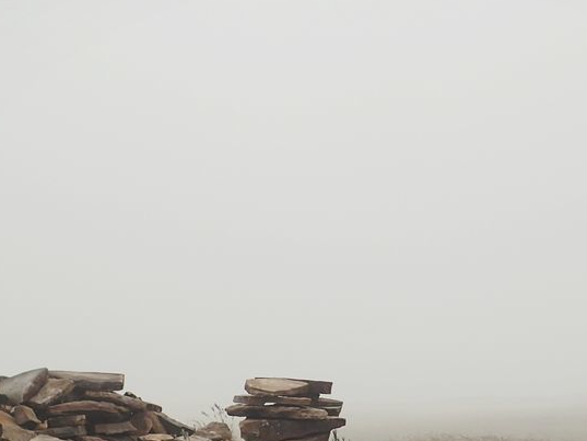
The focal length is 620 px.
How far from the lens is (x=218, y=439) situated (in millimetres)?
15589

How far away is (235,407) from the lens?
11310 millimetres

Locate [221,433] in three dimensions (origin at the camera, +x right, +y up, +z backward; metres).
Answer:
(-1.86, -5.78, -16.21)

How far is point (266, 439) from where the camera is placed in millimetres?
10947

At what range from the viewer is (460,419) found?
2875 inches

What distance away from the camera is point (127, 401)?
51.2 ft

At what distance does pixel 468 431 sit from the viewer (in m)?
48.7

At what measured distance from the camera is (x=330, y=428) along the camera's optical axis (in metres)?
11.0

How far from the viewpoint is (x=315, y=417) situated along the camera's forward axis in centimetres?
1098

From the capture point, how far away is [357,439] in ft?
129

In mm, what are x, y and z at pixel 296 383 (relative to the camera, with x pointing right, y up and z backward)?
(104, -3133, -11432)
